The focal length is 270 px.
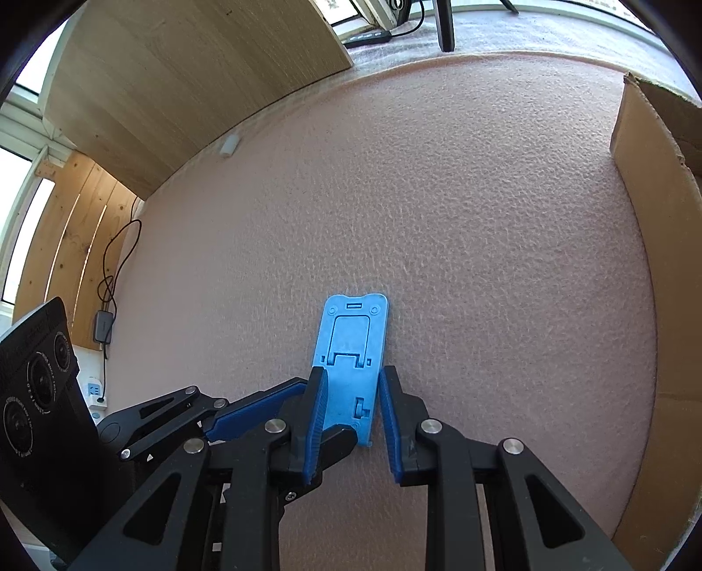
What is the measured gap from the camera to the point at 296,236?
18.9cm

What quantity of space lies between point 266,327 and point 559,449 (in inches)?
7.64

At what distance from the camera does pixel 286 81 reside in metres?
0.252

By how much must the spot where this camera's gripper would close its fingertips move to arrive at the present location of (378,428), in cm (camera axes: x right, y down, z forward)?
(1.3, 3.0, 0.4)

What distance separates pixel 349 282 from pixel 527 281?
0.329 feet

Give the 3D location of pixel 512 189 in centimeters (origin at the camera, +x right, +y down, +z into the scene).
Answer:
(9.2, -6.6, 12.6)

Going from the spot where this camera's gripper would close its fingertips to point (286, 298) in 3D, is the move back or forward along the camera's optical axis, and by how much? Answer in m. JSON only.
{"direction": "forward", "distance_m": 0.051}

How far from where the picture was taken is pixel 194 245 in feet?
0.874

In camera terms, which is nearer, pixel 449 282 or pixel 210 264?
pixel 449 282

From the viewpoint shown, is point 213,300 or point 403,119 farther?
point 213,300

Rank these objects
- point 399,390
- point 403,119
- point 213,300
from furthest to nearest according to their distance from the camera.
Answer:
point 213,300 → point 403,119 → point 399,390

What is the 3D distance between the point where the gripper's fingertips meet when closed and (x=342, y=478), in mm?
65

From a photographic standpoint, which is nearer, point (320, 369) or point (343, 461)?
point (320, 369)

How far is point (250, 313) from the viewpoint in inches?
7.64

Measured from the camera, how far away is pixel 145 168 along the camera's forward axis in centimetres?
37.5

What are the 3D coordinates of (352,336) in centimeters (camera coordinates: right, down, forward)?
(0.0, 1.5, 13.0)

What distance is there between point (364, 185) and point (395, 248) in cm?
5.6

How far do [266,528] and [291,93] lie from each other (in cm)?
40.1

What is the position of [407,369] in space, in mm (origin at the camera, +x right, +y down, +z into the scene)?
(28, 33, 134)

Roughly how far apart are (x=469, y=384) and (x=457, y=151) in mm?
142

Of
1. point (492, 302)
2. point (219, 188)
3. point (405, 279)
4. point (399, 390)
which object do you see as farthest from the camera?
point (219, 188)

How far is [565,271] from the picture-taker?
0.105 metres

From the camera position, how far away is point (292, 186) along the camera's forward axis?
207 millimetres

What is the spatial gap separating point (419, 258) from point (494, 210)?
52mm

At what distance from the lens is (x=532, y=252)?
0.116 m

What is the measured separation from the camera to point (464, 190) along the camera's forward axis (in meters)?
0.140

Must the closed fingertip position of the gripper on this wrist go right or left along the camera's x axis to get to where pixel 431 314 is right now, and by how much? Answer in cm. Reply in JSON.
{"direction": "right", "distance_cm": 4.0}
